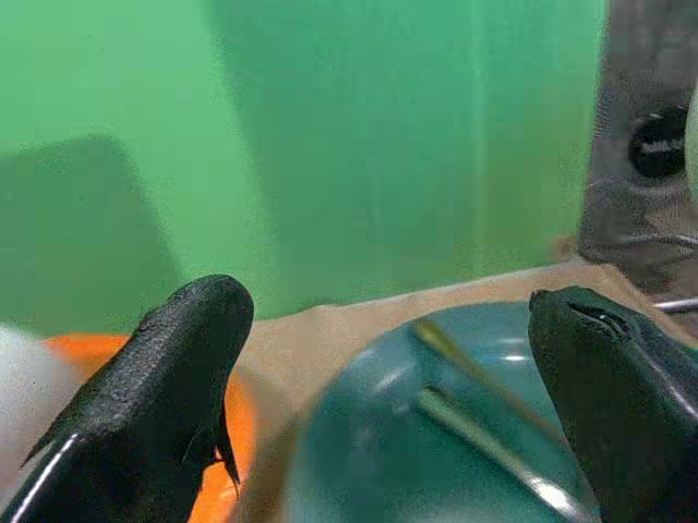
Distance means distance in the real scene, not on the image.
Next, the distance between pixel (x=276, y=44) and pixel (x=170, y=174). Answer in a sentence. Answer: It comes to 0.117 meters.
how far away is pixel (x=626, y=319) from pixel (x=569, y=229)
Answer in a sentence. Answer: They're about 0.321 meters apart.
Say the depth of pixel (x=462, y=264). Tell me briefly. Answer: Roughly 0.372 meters.
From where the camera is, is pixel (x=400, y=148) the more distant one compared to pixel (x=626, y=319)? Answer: Yes.
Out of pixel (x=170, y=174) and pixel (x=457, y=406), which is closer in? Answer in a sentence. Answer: The closer one is pixel (x=457, y=406).
